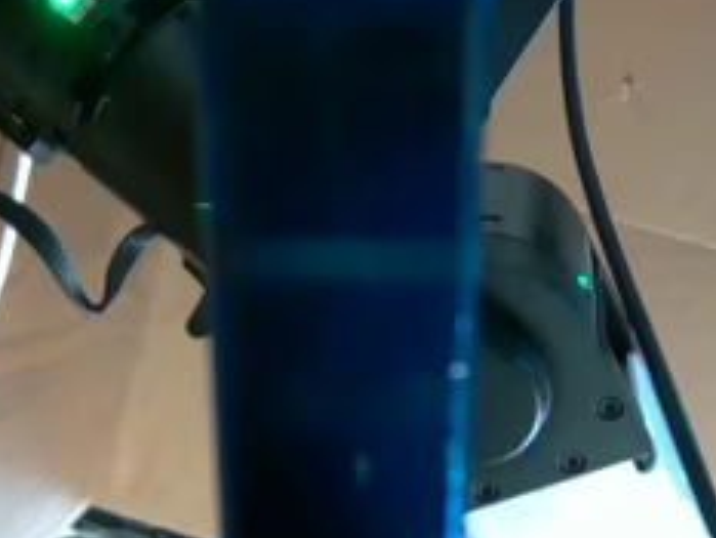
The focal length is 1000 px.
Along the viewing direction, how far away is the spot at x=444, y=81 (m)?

0.046 metres

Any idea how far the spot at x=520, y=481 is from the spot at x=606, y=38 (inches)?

27.4 inches

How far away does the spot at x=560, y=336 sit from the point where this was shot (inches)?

8.4 inches

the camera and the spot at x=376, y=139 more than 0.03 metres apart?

yes

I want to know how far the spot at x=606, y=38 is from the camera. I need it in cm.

85.6 centimetres

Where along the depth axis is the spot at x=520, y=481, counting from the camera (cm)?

22.7 centimetres

